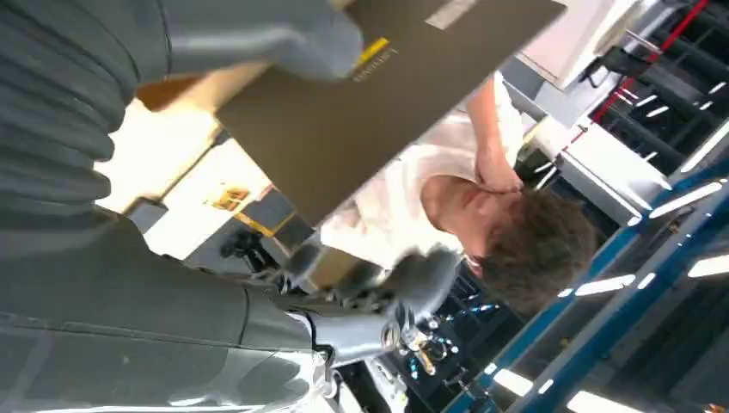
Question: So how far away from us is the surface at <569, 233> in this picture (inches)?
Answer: Somewhere near 24.5 inches.

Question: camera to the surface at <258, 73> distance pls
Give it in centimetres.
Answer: 47.0 centimetres or so.

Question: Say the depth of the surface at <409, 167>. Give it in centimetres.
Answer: Around 83.6 centimetres.

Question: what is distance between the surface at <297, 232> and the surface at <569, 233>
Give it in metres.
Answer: Straight line: 1.411 metres.

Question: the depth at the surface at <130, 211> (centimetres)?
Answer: Roughly 51.0 centimetres.

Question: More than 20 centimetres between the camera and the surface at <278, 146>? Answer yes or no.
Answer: Yes.

